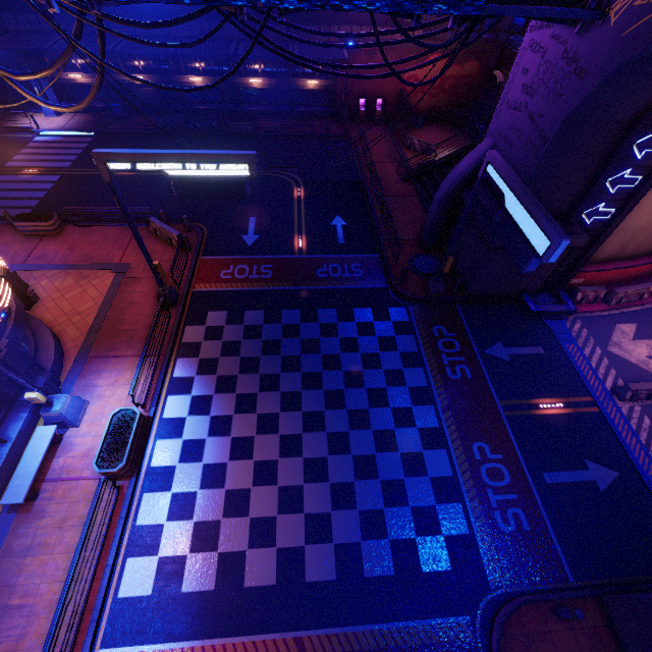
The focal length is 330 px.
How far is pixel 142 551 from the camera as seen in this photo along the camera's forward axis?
1022cm

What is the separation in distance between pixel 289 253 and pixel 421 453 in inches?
506

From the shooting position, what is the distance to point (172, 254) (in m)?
18.5

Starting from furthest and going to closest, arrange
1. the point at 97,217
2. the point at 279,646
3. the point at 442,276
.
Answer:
the point at 97,217 > the point at 442,276 > the point at 279,646

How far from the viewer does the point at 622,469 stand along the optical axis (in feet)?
40.5

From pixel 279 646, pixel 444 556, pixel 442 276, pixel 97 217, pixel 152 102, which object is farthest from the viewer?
pixel 152 102

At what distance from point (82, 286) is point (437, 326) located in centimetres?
1821

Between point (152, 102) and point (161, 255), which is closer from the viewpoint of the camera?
point (161, 255)

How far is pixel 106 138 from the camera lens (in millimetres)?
27469

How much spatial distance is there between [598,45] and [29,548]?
75.6 feet

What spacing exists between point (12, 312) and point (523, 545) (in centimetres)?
1944

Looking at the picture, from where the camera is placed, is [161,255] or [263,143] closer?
[161,255]

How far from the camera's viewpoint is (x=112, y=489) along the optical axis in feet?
36.3

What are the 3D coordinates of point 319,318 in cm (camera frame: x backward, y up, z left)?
(-1631, 38, 33)

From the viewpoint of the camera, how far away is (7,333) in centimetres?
1122

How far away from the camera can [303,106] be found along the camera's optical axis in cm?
3100

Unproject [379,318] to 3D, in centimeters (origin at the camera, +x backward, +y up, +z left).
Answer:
(-1647, 39, -270)

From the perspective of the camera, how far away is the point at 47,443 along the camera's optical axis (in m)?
11.2

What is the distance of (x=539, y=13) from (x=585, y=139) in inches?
178

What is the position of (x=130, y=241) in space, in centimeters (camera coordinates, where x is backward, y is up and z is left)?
(-1905, 491, 1140)

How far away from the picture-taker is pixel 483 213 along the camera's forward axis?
1521 cm

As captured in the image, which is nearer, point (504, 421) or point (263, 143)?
point (504, 421)

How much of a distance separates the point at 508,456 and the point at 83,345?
60.4 feet
